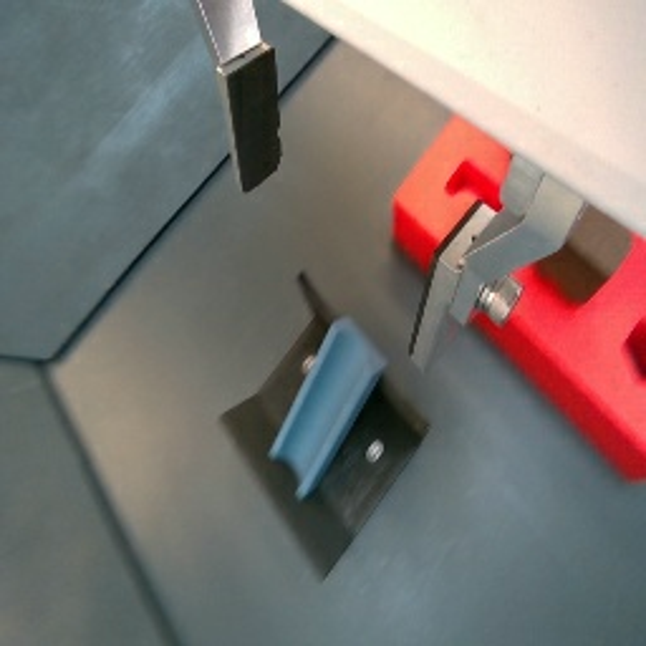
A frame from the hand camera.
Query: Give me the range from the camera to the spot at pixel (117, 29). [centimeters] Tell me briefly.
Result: Somewhere near 35.6 centimeters.
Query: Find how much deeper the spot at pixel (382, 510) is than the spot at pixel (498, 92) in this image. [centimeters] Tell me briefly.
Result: Approximately 23.4 centimeters.
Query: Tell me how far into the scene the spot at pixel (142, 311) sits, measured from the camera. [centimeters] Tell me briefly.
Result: 38.8 centimeters, roughly.
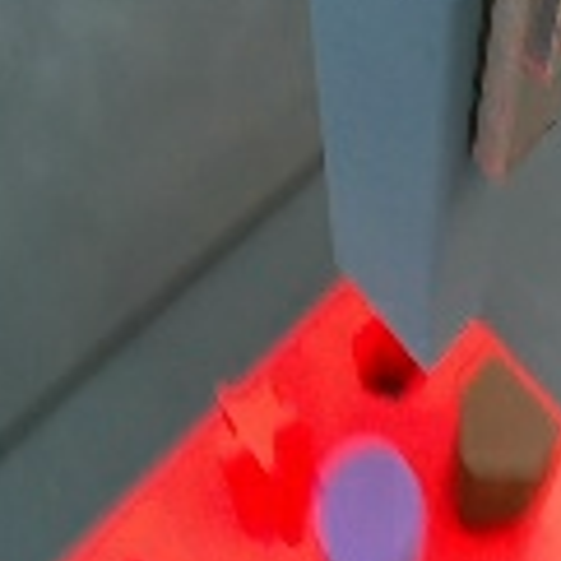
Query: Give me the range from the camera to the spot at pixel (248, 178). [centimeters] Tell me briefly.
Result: Somewhere near 45.9 centimeters.
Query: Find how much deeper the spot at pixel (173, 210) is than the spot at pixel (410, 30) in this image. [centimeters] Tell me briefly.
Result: Approximately 32.8 centimeters.
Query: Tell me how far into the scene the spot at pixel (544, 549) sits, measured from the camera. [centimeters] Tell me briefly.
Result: 30.9 centimeters, roughly.
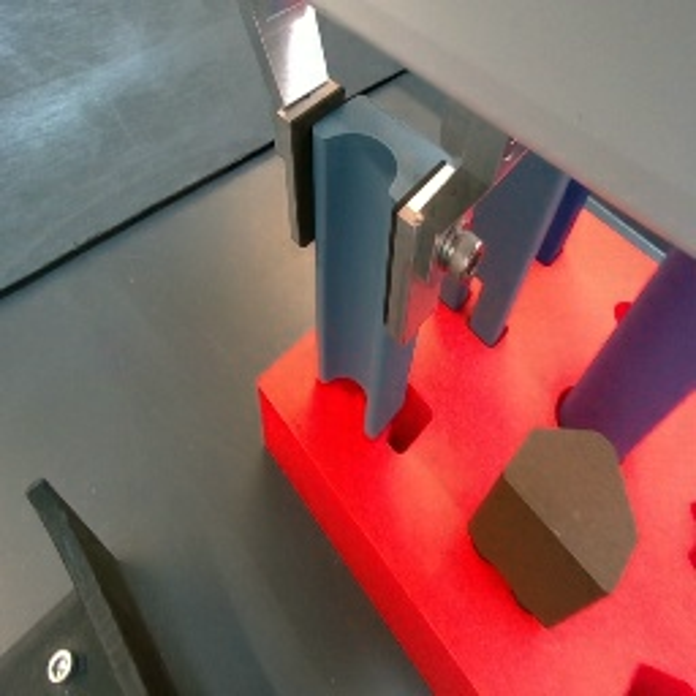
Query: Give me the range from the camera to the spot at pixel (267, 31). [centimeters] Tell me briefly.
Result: Somewhere near 12.3 centimeters.
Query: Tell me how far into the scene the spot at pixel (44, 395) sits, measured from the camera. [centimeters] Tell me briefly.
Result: 24.9 centimeters, roughly.
